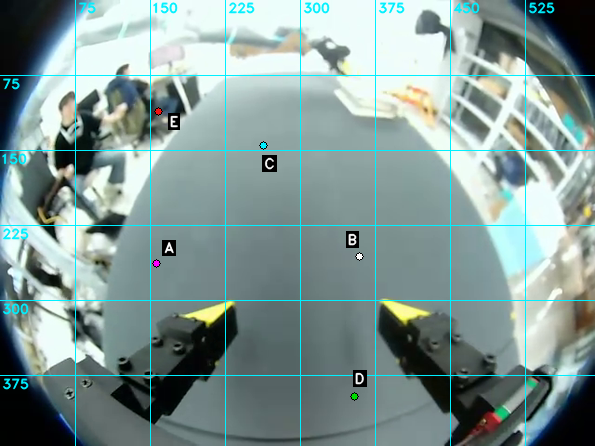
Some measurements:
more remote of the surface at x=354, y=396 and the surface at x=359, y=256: surface at x=359, y=256
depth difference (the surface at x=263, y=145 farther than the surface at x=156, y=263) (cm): 14.0
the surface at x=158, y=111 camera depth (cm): 154.2
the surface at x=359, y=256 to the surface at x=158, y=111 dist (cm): 269.4
